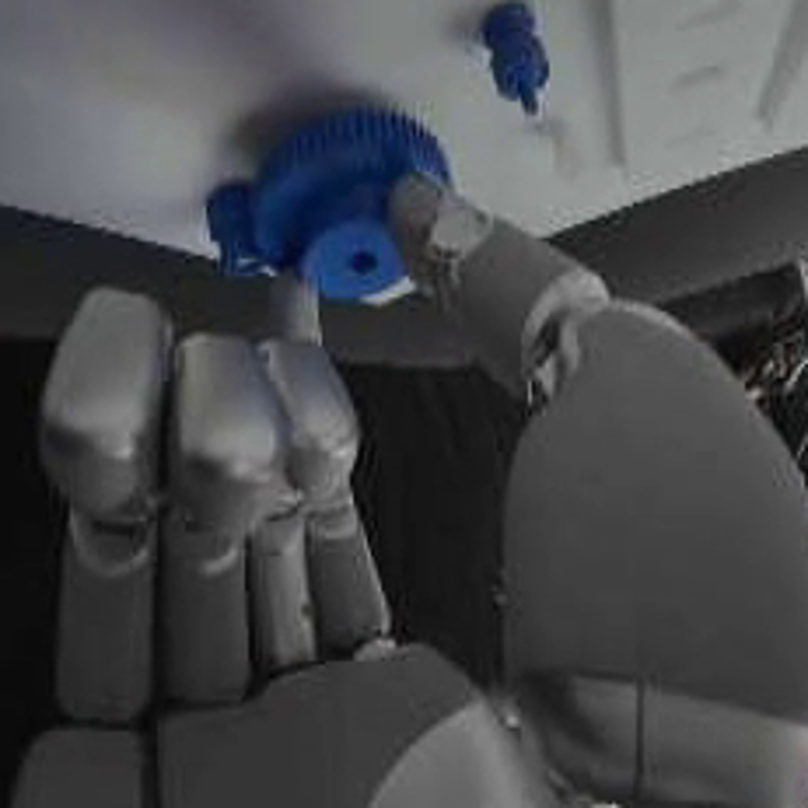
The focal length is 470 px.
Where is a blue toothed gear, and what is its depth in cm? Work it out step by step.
Position in the image: (313, 208)
Edges: (281, 141), (390, 283)
Apparent size = sqrt((390 - 281)^2 + (283 - 141)^2) = 179 px
True size ≈ 4.7 cm
Depth = focal length * true size / apparent size = 470 * 4.7 / 179 = 12.3 cm
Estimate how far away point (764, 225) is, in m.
0.326
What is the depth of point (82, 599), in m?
0.070
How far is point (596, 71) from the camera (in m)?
0.123
